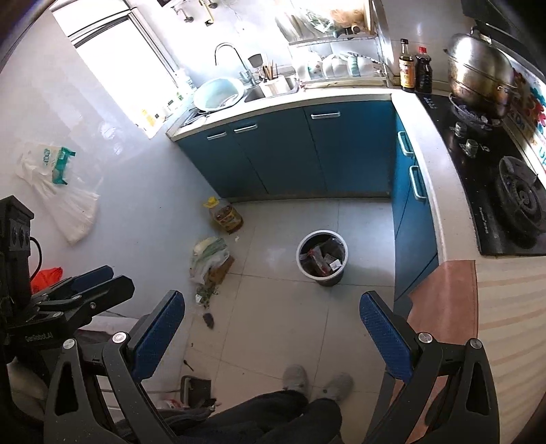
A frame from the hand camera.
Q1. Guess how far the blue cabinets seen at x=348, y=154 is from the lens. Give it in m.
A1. Close to 0.982 m.

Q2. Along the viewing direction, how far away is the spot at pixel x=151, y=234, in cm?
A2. Somewhere near 102.7 cm.

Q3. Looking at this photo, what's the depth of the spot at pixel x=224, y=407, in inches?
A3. Roughly 37.0 in from the viewpoint.

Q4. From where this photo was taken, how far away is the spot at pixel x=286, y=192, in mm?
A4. I'd estimate 1410 mm.

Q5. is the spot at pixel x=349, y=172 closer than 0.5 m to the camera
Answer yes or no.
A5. No.

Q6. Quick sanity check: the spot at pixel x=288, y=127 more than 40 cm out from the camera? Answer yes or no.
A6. Yes.

